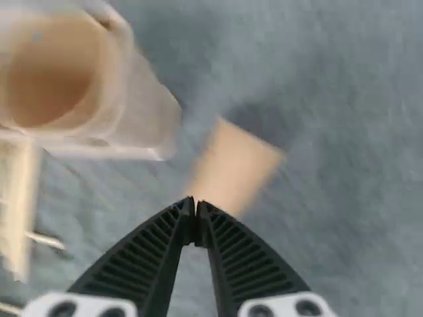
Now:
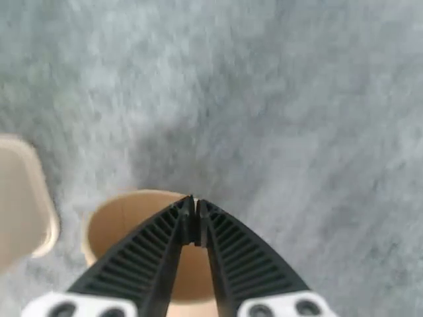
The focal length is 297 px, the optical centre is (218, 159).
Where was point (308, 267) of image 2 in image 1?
[305, 187]
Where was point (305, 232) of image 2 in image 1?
[307, 166]
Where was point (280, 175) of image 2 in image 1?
[298, 132]
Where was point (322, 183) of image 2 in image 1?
[320, 140]
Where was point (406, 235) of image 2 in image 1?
[362, 178]
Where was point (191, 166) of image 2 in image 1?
[251, 119]
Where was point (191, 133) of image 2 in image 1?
[255, 102]
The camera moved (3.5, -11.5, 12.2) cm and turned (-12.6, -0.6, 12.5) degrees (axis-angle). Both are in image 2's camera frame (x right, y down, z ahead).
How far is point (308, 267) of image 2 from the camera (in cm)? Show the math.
Same point in image 1: (305, 187)
Lens distortion: small
Corrected for the turn = (305, 187) rotated by (12.6, 0.6, -12.5) degrees = (306, 102)
Disparity in y = 102 - 267 = -165 px
Pixels from centre = 102 - 159 = -57 px
Depth = (focal length * move down - pixels from centre * move ahead) / disparity = (297 * (-11.5) - (-57) * 12.2) / (-165) = (-3415.5 - (-695.4)) / (-165) = -2720.1 / (-165) = 16.5 cm
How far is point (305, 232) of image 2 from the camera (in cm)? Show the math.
Same point in image 1: (307, 166)
Lens distortion: small
Corrected for the turn = (307, 166) rotated by (12.6, 0.6, -12.5) degrees = (305, 80)
Disparity in y = 80 - 232 = -152 px
Pixels from centre = 80 - 159 = -79 px
Depth = (focal length * move down - pixels from centre * move ahead) / disparity = (297 * (-11.5) - (-79) * 12.2) / (-152) = (-3415.5 - (-963.8)) / (-152) = -2451.7 / (-152) = 16.1 cm
